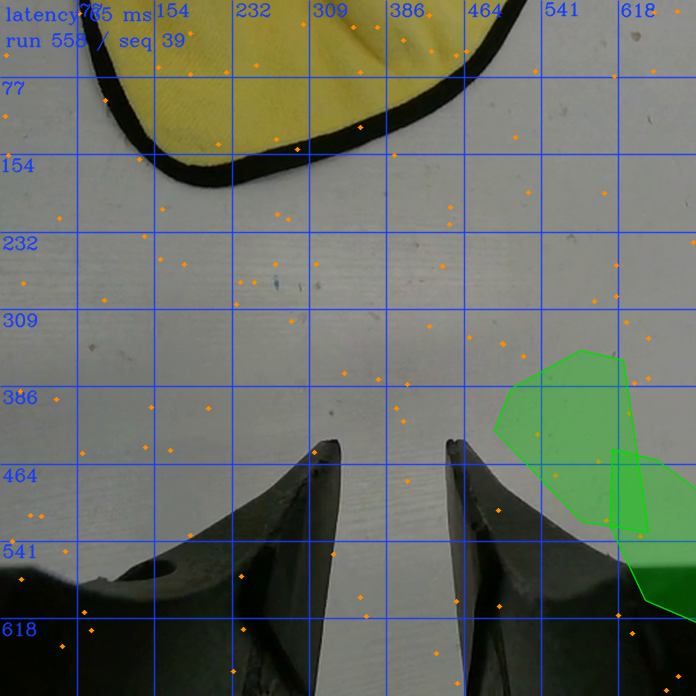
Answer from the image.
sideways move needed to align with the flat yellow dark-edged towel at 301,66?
My estimate is 46 millimetres to the left.
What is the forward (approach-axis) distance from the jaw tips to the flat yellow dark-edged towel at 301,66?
About 180 millimetres, forward only.
